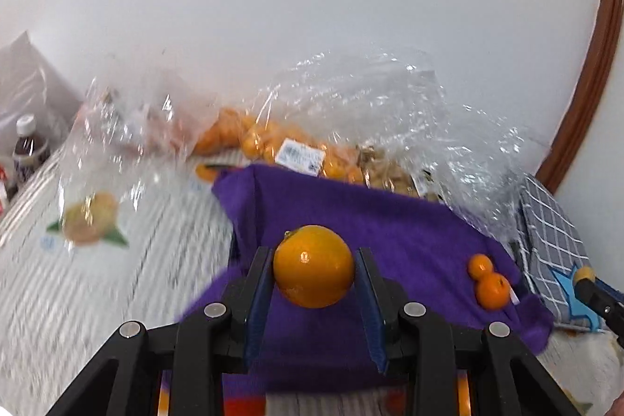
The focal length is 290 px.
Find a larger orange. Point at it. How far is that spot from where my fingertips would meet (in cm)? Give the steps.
Where the fingertips would meet: pixel (313, 256), depth ≈ 13.1 cm
Larger orange: pixel (314, 265), depth ≈ 10.8 cm
Forward = object depth − fingertip depth = 10.8 − 13.1 = -2.3 cm
Right of the fingertips ≈ 0.0 cm
Down from the fingertips ≈ -0.2 cm
Distance = √(forward² + right² + down²) = √((-2.3)² + 0.0² + (-0.2)²) = 2.3 cm
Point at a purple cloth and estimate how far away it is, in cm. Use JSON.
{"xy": [420, 244], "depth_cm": 32.2}
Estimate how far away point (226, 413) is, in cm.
12.7
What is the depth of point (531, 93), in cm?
47.7
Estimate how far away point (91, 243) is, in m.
0.187
